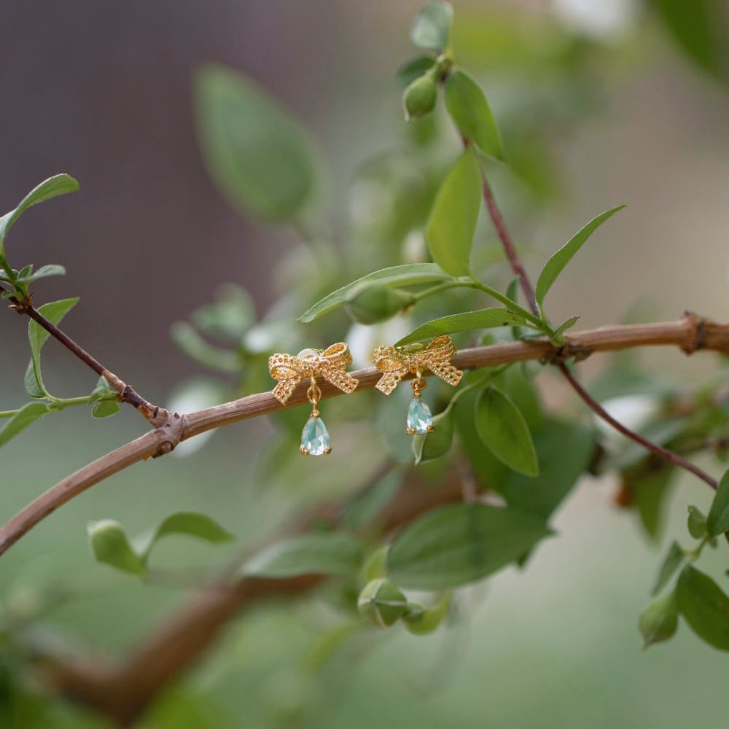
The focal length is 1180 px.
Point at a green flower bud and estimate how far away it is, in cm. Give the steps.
Pixel: (377, 304)
Edge pixels: (348, 310), (413, 296)
Span in the image = √((413 − 348)² + (310 − 296)²) = 66 px
Real span ≈ 1.0 cm
Distance from the camera = focal length × real span ÷ span in the image = 1180 × 1.0 ÷ 66 = 17.9 cm
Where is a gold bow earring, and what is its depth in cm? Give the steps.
Pixel: (310, 369)
Edge pixels: (312, 454), (313, 349)
Span in the image = √((313 − 312)² + (454 − 349)²) = 105 px
Real span ≈ 1.8 cm
Distance from the camera = focal length × real span ÷ span in the image = 1180 × 1.8 ÷ 105 = 20.2 cm
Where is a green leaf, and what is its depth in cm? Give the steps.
Pixel: (461, 544)
Edge pixels: (387, 565), (544, 524)
Span in the image = √((544 − 387)² + (565 − 524)²) = 162 px
Real span ≈ 3.3 cm
Distance from the camera = focal length × real span ÷ span in the image = 1180 × 3.3 ÷ 162 = 24.0 cm
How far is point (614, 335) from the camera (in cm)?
20.9
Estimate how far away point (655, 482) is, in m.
0.274
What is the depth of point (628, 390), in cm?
28.2
